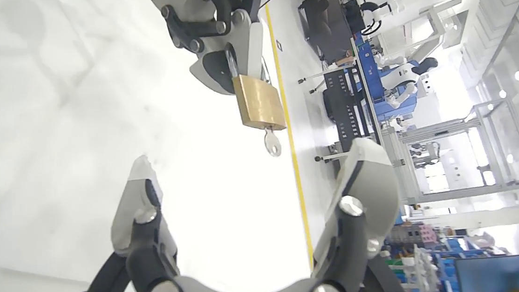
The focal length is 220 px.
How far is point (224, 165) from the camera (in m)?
0.395
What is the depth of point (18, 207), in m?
0.180
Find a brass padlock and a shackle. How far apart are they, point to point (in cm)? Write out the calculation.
Brass padlock: pixel (260, 101), depth ~ 15.2 cm
Shackle: pixel (229, 57), depth ~ 15.4 cm
Offset in the image plane ~ 3.7 cm
Depth offset = 15.4 - 15.2 = 0.2 cm
Distance = sqrt(offset in the image plane**2 + depth offset**2) = sqrt(3.7**2 + 0.2**2) = 3.7 cm
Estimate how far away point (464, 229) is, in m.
4.623
